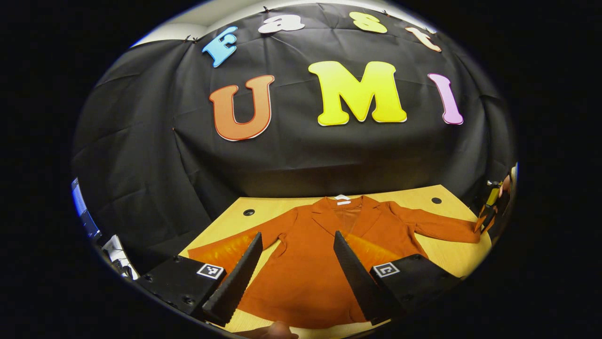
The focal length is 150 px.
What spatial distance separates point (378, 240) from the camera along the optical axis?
0.35 m

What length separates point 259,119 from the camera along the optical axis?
0.54 meters

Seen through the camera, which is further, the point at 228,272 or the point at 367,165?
the point at 367,165

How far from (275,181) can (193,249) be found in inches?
18.73

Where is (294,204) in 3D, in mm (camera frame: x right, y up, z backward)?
(-25, -157, -649)

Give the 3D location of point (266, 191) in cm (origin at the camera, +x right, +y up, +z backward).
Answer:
(-16.0, -9.9, -70.2)

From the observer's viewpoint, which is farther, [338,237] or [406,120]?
[406,120]

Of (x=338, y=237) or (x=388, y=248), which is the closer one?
(x=338, y=237)

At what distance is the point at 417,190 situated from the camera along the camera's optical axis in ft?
1.83

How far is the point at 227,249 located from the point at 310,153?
1.610 ft

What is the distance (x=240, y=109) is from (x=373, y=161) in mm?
582

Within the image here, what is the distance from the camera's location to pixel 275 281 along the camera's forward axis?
0.859 ft

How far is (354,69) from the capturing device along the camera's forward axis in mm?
410

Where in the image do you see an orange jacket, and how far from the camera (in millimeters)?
(306, 278), 265 millimeters

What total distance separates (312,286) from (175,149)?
0.86 m

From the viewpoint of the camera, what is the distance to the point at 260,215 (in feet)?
1.92

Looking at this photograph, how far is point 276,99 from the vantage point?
0.50 m

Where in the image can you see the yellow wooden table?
(447,257)

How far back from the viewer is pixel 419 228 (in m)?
0.34
